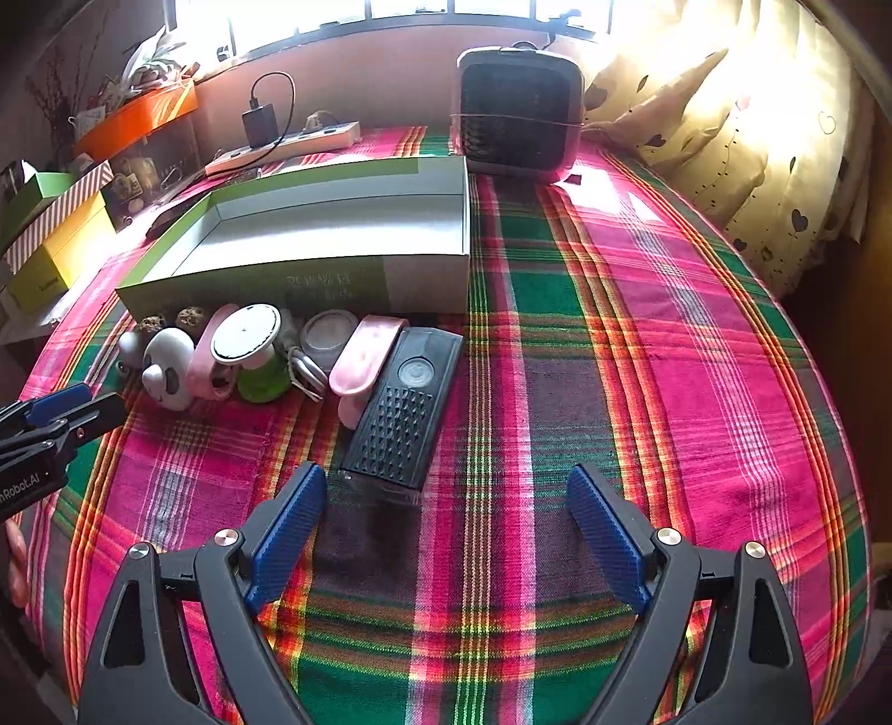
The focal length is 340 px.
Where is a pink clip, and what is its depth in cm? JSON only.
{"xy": [351, 378], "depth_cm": 11.9}
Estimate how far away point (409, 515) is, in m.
0.112
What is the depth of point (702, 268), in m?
0.208
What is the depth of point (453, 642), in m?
0.085
